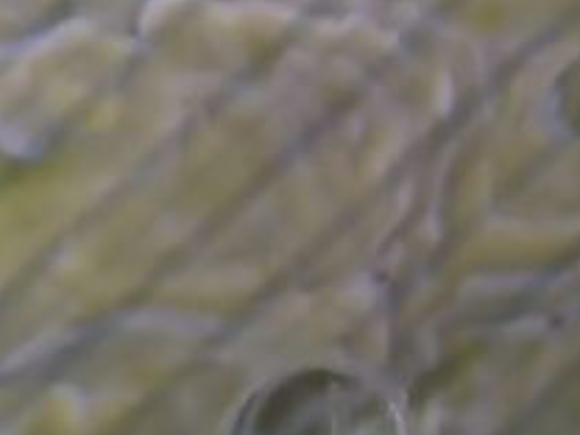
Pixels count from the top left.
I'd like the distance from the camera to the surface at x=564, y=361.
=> roughly 56 centimetres
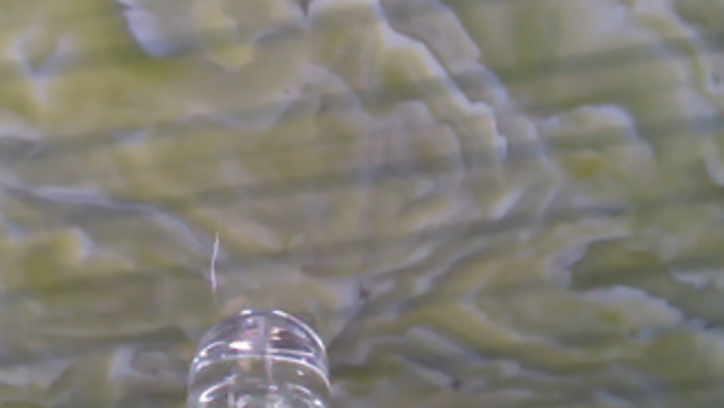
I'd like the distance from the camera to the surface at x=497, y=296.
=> roughly 53 centimetres
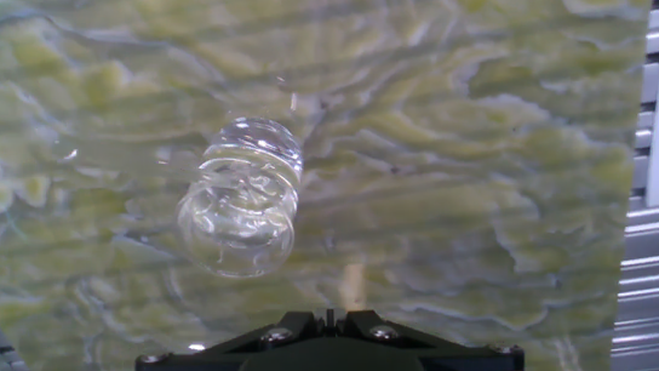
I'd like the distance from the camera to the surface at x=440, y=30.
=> roughly 38 centimetres
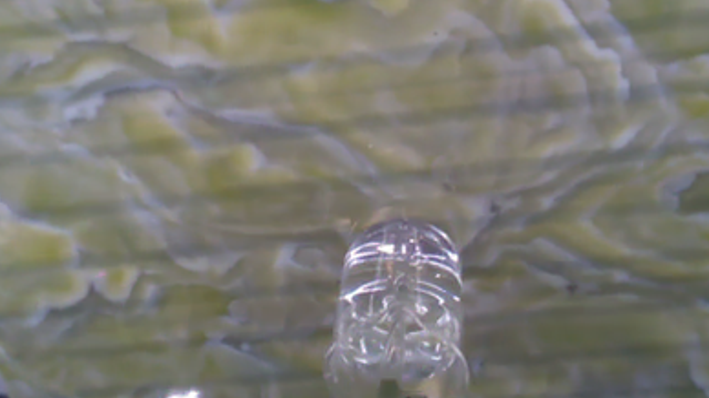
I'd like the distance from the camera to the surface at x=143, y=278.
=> roughly 55 centimetres
